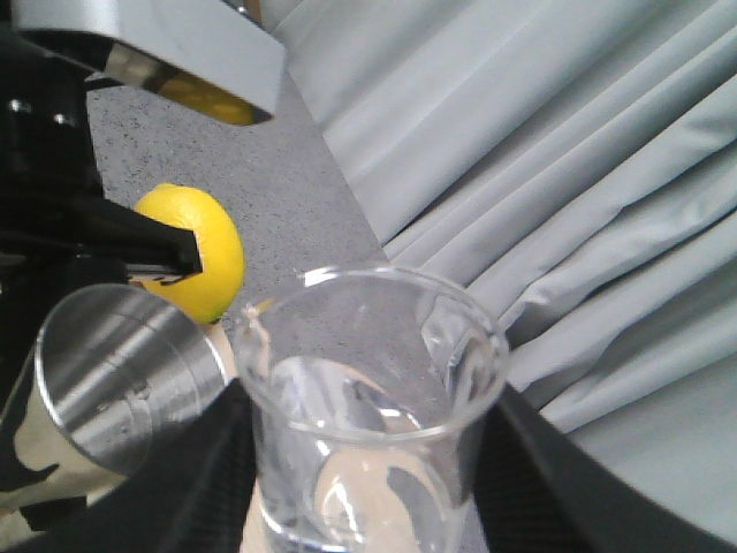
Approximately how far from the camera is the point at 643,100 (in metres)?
0.537

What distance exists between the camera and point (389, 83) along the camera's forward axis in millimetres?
747

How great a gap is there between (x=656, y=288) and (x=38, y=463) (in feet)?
1.705

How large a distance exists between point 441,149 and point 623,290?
10.23 inches

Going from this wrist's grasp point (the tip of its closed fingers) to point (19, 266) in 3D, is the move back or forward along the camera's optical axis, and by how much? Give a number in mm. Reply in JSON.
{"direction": "forward", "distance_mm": 41}

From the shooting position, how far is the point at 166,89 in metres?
0.146

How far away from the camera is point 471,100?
65.0 cm

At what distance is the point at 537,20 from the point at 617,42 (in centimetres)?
8.7

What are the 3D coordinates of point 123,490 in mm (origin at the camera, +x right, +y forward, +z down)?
(-33, 75, 30)

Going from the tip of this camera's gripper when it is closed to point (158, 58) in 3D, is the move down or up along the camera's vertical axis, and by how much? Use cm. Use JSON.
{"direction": "up", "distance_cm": 7.7}

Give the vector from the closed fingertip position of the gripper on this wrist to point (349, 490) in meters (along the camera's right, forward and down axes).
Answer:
(-0.005, -0.021, 0.007)

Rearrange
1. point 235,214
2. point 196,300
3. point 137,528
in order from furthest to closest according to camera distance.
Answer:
1. point 235,214
2. point 196,300
3. point 137,528

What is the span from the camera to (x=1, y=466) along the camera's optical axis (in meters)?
0.119

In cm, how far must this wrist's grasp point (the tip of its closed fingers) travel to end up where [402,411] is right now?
2.1

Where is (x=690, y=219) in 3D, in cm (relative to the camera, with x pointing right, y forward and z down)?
(28.5, 51.0, -4.0)

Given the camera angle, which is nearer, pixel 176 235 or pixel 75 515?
pixel 75 515

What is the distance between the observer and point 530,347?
0.587 meters

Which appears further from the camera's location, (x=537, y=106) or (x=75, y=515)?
(x=537, y=106)

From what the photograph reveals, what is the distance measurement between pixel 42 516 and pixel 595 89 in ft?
2.008

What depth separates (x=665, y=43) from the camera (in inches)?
21.18

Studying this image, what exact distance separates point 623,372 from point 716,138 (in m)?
0.229

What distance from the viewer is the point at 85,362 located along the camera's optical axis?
12.6 cm

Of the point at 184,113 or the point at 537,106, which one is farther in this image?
the point at 537,106

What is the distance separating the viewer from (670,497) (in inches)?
20.91

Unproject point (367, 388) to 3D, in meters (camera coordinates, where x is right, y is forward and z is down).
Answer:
(-0.001, 0.133, 0.030)

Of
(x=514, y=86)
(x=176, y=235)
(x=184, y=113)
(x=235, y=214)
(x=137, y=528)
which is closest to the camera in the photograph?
(x=137, y=528)

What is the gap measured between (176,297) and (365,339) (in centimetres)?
22.2
